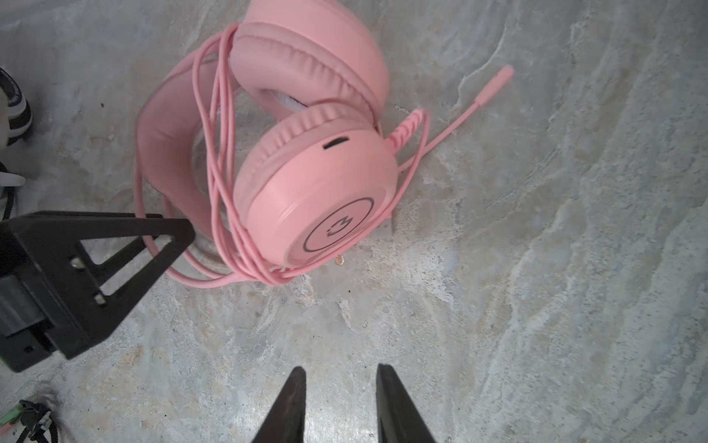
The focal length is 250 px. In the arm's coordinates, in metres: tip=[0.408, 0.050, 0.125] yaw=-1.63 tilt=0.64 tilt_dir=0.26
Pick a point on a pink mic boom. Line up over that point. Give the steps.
Pink mic boom: pixel (459, 123)
Going straight down, the gripper lands at: (369, 324)
Offset right in the picture ≈ 0.075 m
Offset up in the picture ≈ 0.148 m
Picture right, in the arm's axes = (cos(yaw), sin(yaw)) = (cos(-1.63), sin(-1.63)) = (-0.059, -0.998)
Picture up, in the arm's axes = (-sin(yaw), cos(yaw)) = (0.998, -0.059)
Move = offset right × picture right + offset up × picture up = 0.075 × (-0.059, -0.998) + 0.148 × (0.998, -0.059) = (0.143, -0.084) m
Target = tip + move = (0.408, 0.050) + (0.143, -0.084) = (0.551, -0.034) m
Distance to move = √(0.143² + (-0.084)²) = 0.166 m
Lined up to begin with (within 0.02 m)? 0.166 ≥ 0.02, so no
